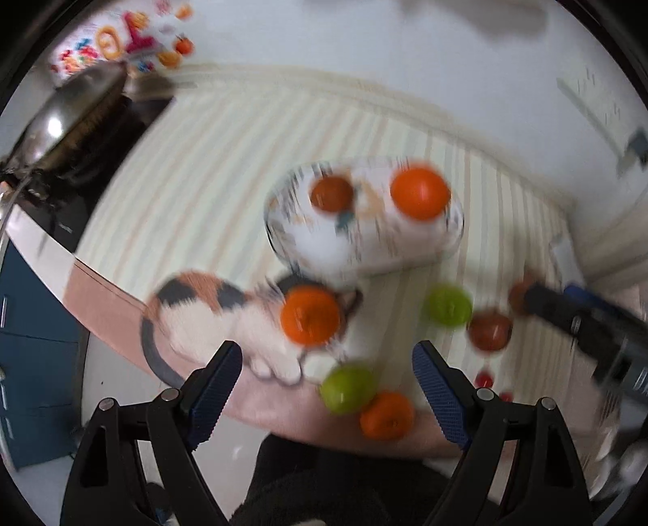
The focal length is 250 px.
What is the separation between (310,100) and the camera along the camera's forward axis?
39.4 centimetres

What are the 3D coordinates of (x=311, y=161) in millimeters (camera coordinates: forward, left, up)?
(354, 21, 174)

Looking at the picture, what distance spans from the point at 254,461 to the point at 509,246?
4.082 ft

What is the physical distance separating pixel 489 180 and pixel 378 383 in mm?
422

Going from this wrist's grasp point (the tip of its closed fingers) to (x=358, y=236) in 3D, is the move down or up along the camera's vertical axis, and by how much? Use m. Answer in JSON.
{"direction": "up", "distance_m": 0.084}

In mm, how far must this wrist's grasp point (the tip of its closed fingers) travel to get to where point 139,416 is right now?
99

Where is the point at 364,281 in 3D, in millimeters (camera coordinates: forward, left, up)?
(312, -49, -9)

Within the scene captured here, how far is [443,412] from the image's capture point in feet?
0.25

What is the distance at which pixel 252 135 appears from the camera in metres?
0.36

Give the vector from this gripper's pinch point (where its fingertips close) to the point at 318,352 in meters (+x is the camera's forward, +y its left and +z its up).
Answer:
(0.155, 0.008, -0.058)

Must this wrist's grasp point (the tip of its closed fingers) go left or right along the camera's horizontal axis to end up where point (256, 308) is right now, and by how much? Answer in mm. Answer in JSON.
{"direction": "left", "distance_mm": 84}

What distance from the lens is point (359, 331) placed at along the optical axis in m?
0.29

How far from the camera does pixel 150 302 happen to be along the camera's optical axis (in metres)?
0.28

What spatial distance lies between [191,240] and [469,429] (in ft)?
1.16

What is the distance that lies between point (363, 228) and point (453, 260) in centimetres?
14.4

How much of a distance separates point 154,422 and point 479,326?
0.33 metres

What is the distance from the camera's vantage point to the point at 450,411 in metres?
0.07

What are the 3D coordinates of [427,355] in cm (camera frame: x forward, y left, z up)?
(9.8, -4.5, -3.5)

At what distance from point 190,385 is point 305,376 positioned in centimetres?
21.7

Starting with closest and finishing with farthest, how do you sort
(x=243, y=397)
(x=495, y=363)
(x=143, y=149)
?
(x=243, y=397) < (x=495, y=363) < (x=143, y=149)

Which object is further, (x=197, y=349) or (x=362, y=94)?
(x=362, y=94)

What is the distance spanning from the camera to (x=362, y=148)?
1.212 ft

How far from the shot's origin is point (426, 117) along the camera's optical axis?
37.6cm

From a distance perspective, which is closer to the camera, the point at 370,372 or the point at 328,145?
the point at 370,372

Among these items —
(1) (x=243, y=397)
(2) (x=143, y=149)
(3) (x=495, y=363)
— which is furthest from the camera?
(2) (x=143, y=149)

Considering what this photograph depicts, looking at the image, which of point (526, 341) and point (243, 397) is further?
point (526, 341)

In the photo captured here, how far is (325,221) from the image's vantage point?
1.051 feet
